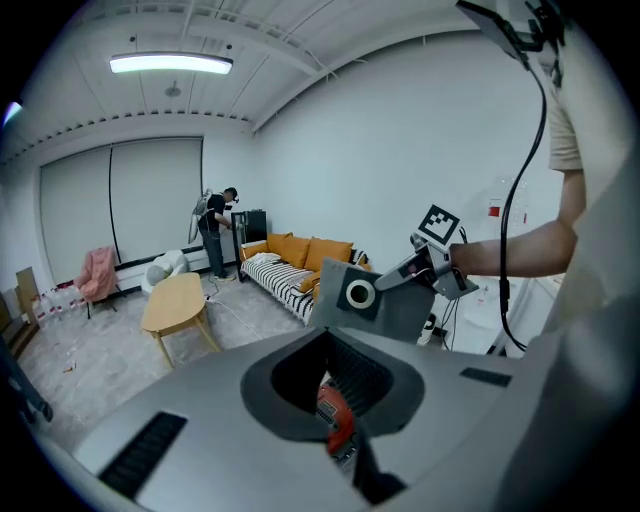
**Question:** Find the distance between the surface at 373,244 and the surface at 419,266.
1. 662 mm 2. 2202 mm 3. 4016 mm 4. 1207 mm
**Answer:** 4.

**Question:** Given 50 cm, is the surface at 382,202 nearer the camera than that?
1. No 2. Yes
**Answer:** 1.

